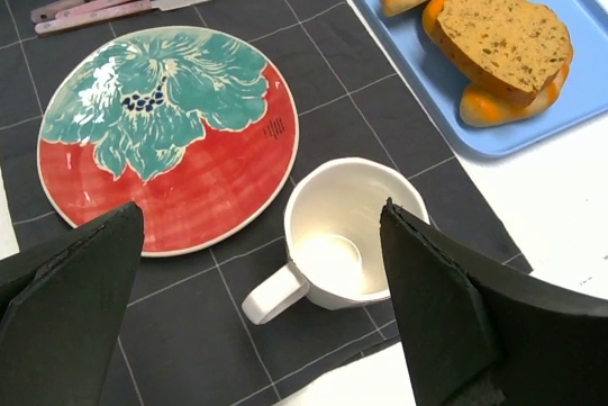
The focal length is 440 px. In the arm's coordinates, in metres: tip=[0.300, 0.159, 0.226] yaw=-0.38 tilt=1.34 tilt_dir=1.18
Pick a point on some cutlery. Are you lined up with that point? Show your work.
Cutlery: at (165, 3)
Spot straight below the gripper: (263, 281)
Error right in the picture ≈ -0.109 m
Error up in the picture ≈ 0.300 m
Picture right, in the arm's axes = (cos(yaw), sin(yaw)) = (cos(-0.38), sin(-0.38)) = (0.929, -0.371)
Picture up, in the arm's axes = (-sin(yaw), cos(yaw)) = (0.371, 0.929)
Move = error right · picture right + error up · picture up = -0.109 · (0.929, -0.371) + 0.300 · (0.371, 0.929) = (0.010, 0.319) m
Goal = tip + move = (0.300, 0.159) + (0.010, 0.319) = (0.310, 0.478) m
Distance to move = √(0.010² + 0.319²) = 0.319 m
Lined up (within 0.02 m)? 0.319 ≥ 0.02, so no
